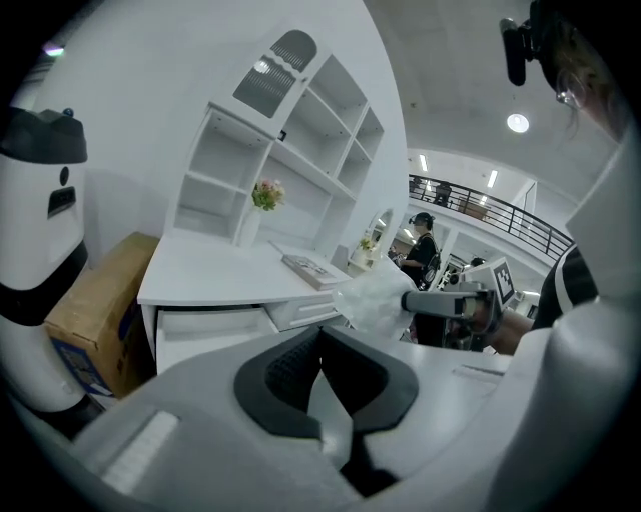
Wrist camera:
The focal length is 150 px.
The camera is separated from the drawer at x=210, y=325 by 405 mm.
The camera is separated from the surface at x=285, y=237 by 1119 mm.
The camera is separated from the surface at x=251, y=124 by 457 mm.
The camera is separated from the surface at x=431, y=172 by 4329 mm.
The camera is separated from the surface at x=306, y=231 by 1234 mm.
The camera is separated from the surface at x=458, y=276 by 193 mm.
